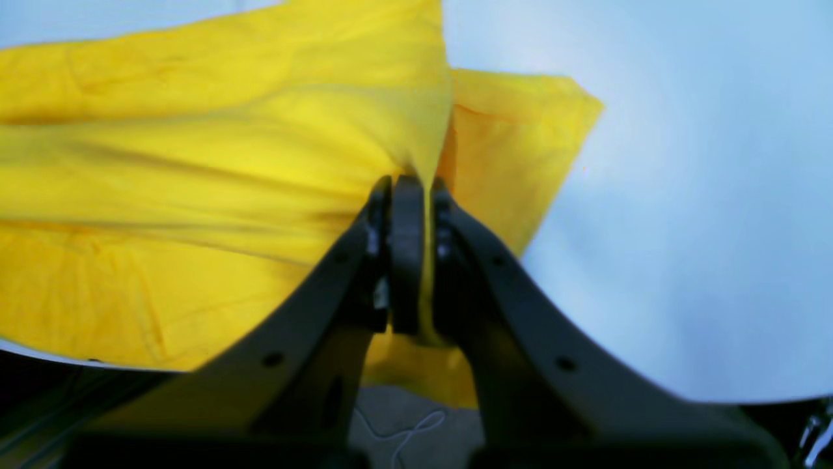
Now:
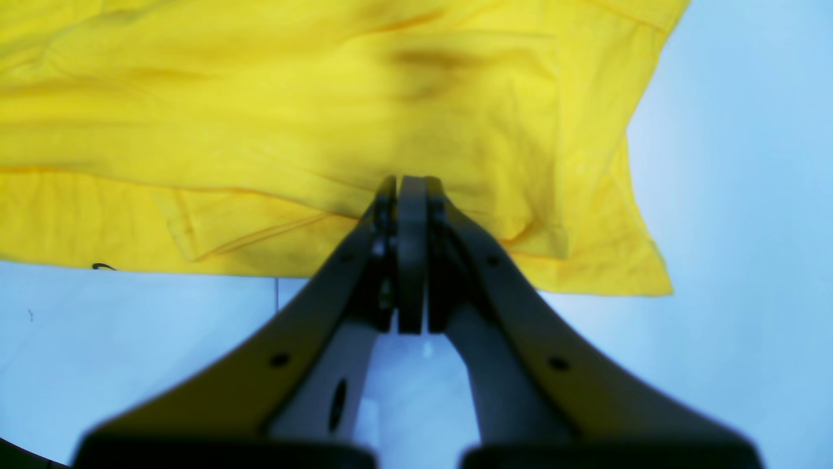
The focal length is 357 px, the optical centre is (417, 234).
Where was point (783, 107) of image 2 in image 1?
out of view
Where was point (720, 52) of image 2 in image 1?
out of view
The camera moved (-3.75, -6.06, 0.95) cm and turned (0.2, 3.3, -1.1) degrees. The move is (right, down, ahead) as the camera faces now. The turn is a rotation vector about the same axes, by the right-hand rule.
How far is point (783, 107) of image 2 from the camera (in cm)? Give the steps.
In image 1: out of view, so can't triangulate
Depth by eye ≈ 17.6 cm
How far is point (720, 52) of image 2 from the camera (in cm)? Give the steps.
In image 1: out of view, so can't triangulate
Depth by eye ≈ 17.5 cm
